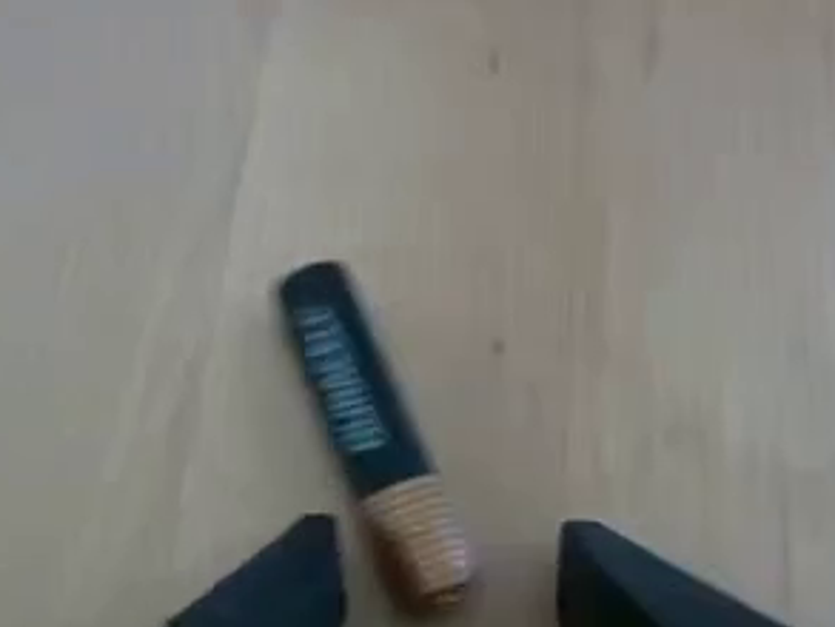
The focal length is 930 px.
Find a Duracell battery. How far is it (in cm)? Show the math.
Location: (394, 480)
Opposite edges: (304, 270), (447, 605)
Span in the image = sqrt((447 - 304)^2 + (605 - 270)^2) = 364 px
Actual span: about 3.7 cm
Distance = focal length * actual span / span in the image = 930 * 3.7 / 364 = 9.5 cm
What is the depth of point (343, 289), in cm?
9.7
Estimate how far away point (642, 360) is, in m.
0.10
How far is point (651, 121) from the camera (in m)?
0.11
